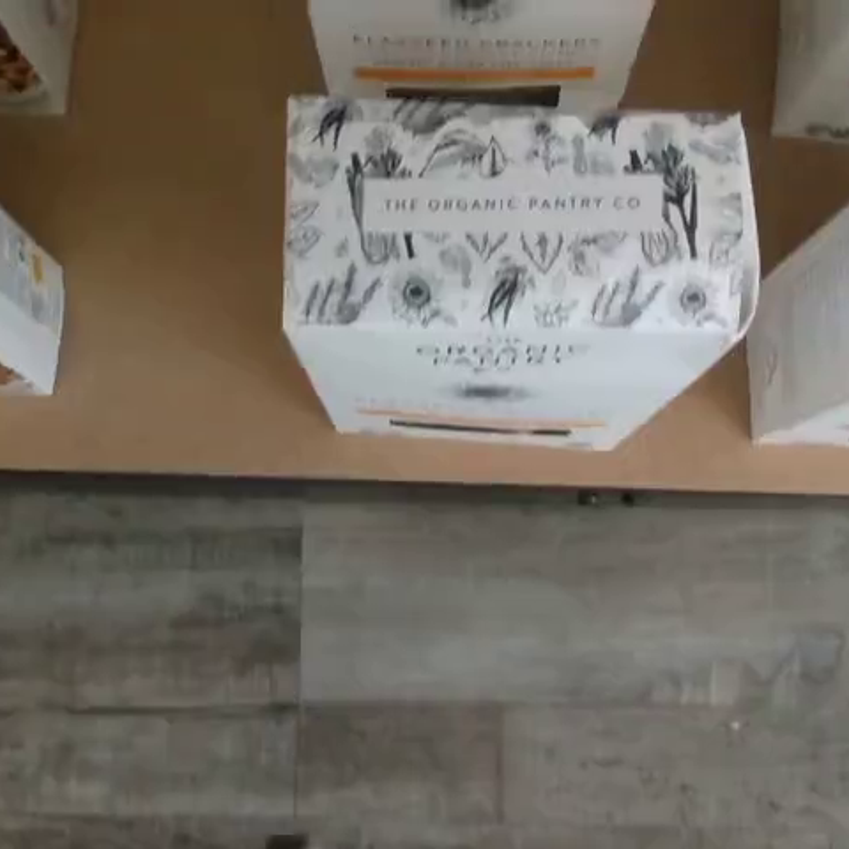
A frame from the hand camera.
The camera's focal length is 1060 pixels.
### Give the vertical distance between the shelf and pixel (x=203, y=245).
0 mm

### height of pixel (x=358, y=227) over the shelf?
185 mm

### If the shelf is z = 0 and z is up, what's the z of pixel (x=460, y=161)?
188 mm

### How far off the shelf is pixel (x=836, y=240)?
106 mm

